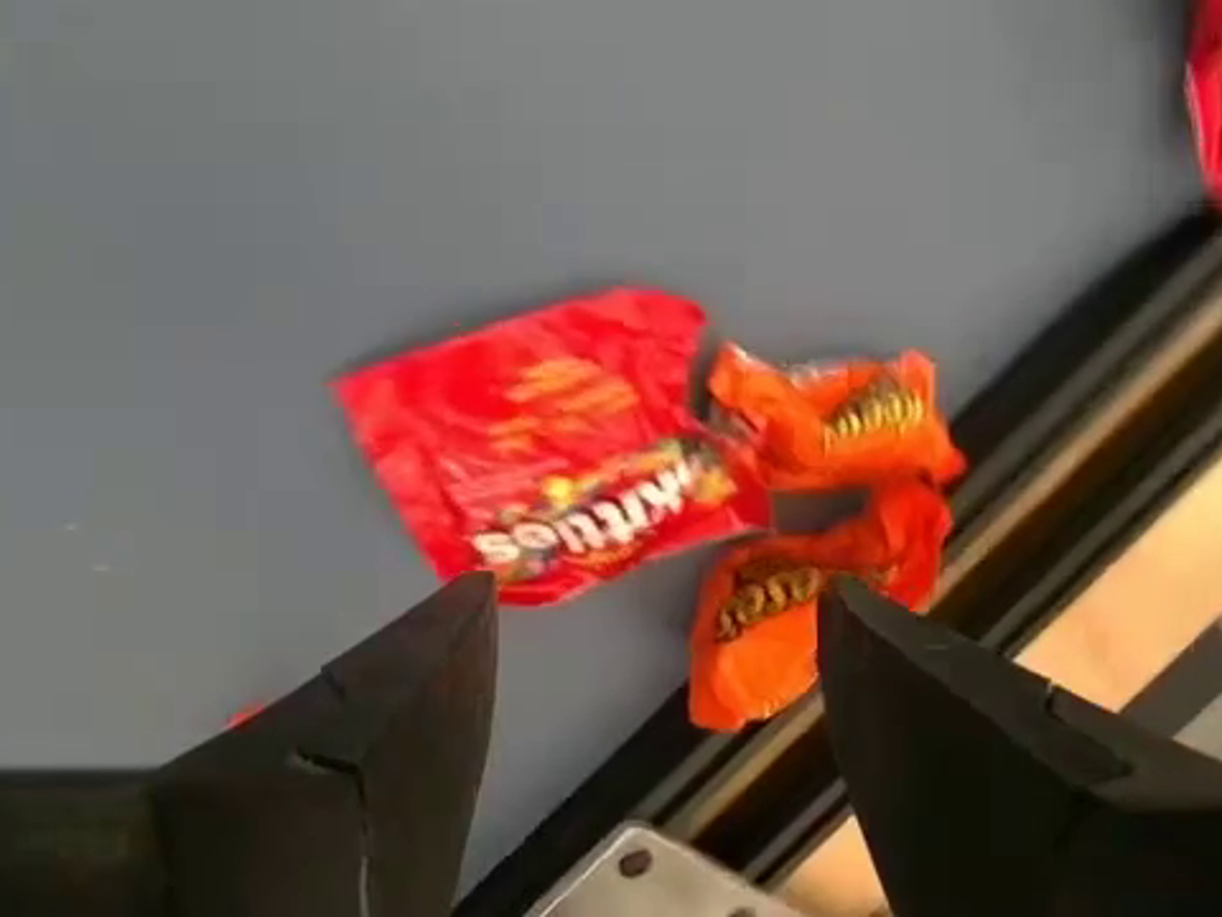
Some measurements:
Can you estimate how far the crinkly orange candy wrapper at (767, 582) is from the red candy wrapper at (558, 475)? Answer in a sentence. From the red candy wrapper at (558, 475) to the crinkly orange candy wrapper at (767, 582) it is 0.061 m.
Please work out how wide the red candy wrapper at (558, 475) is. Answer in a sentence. Edge to edge, the red candy wrapper at (558, 475) spans 0.065 m.
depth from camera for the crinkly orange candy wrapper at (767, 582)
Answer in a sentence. The photo places the crinkly orange candy wrapper at (767, 582) at a depth of 0.198 m.
